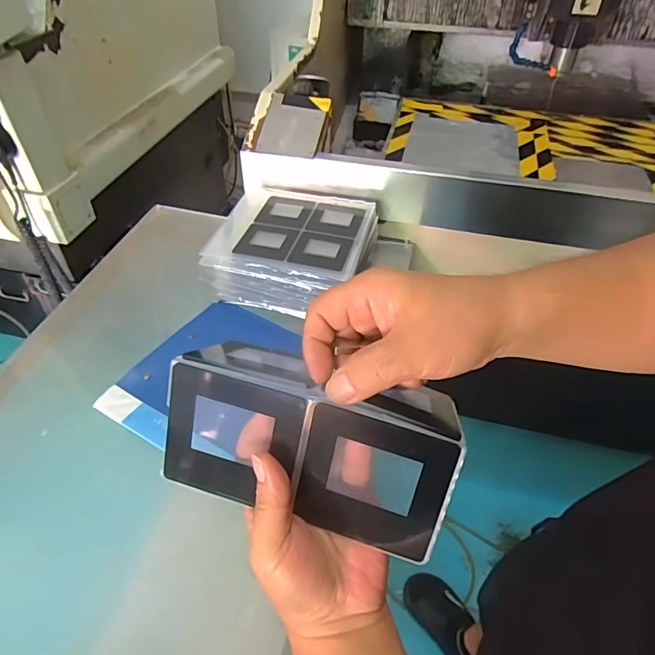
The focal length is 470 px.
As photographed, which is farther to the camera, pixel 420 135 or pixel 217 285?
pixel 420 135

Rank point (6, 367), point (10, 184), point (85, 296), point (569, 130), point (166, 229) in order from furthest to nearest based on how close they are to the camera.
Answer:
point (569, 130) → point (10, 184) → point (166, 229) → point (85, 296) → point (6, 367)

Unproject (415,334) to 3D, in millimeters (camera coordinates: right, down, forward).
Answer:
(47, 4, 249)

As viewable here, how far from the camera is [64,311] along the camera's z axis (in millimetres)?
724

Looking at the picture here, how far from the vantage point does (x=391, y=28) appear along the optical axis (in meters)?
1.335

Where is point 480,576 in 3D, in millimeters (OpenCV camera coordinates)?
(385, 623, 1181)

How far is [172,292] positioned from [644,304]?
0.723 metres

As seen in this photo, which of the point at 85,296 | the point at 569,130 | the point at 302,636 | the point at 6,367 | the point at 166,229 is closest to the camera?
the point at 302,636

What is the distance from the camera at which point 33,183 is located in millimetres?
1060

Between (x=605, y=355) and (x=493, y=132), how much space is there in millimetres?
1011

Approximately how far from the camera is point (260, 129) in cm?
84.7

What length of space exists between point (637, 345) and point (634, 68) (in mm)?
1758

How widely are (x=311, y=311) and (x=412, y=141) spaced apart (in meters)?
0.981

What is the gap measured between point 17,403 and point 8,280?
3.232 feet

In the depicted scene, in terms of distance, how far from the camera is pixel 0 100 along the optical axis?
951 millimetres

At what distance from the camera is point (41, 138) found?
1.072m

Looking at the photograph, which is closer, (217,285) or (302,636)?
(302,636)

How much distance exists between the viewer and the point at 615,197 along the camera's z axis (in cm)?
72.1

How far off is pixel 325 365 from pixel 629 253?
209 mm

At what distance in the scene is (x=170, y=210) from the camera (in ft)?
2.927

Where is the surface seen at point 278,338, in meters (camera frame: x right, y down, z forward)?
(-0.072, 0.017, 0.703)

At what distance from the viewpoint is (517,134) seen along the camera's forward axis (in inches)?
46.33

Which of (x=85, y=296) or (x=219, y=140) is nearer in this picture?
(x=85, y=296)
